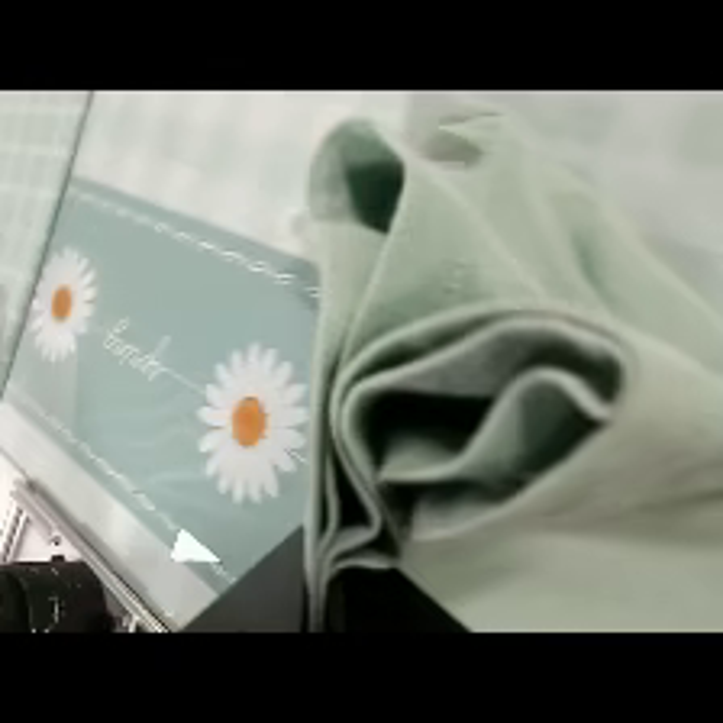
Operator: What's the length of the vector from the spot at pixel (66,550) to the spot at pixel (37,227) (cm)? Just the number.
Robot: 38.3
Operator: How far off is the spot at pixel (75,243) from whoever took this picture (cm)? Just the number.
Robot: 79.4
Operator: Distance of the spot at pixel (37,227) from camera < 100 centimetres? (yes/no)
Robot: Yes
